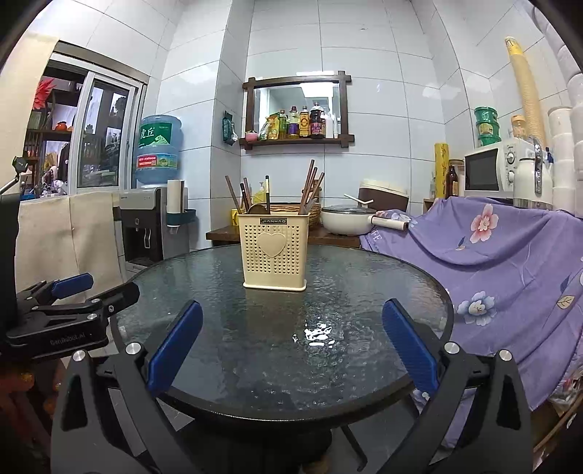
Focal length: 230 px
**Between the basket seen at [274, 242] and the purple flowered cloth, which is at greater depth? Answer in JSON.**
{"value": "purple flowered cloth"}

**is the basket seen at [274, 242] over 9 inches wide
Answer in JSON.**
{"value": false}

